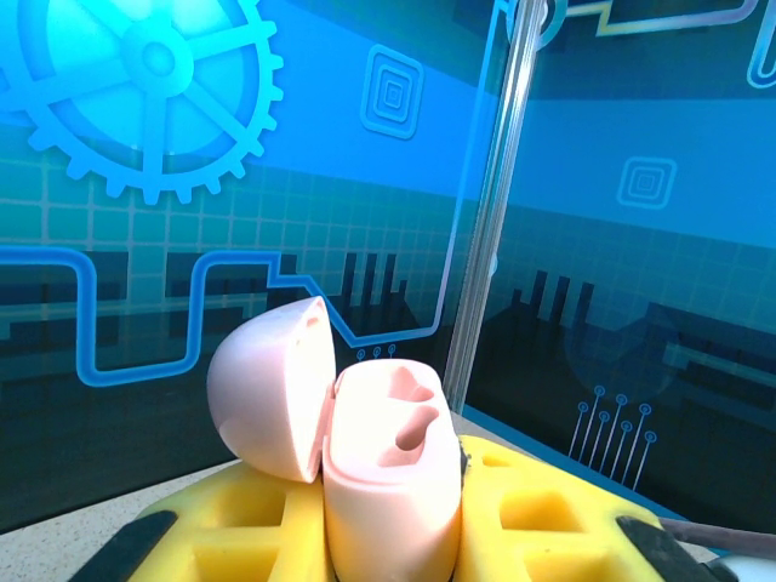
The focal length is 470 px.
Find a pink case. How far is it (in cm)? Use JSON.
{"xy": [378, 424], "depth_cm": 7.9}
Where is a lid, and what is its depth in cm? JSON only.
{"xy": [273, 369], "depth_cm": 6.6}
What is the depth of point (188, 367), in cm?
57.9
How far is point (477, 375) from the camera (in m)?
0.963
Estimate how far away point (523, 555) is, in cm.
5.4
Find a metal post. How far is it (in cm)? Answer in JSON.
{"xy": [524, 47], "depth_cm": 83.2}
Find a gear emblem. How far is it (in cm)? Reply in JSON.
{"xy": [154, 91], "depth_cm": 47.8}
